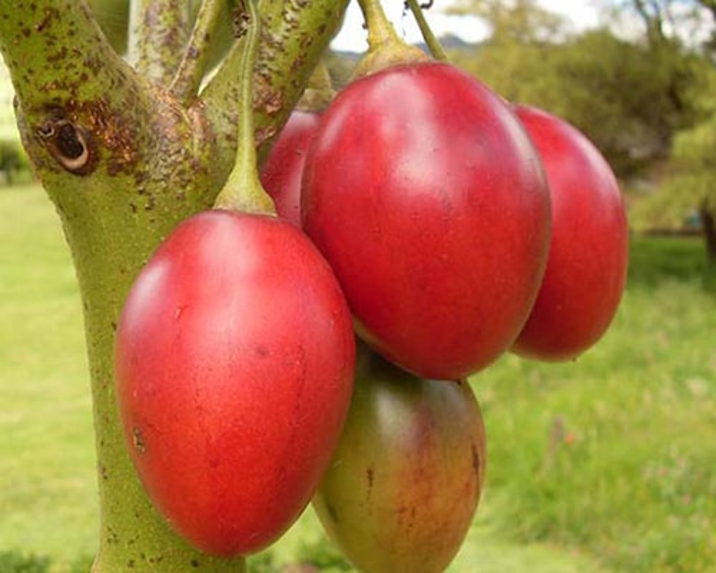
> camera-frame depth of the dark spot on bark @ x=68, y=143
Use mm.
Roughly 394 millimeters
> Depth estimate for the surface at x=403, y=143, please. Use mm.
Roughly 371 millimeters
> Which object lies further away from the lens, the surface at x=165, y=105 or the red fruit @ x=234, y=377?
The surface at x=165, y=105
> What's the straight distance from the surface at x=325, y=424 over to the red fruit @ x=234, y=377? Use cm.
Roughly 2.1 centimeters
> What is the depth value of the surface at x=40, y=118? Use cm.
Roughly 38.9 centimeters
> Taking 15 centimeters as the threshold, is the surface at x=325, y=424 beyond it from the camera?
Yes
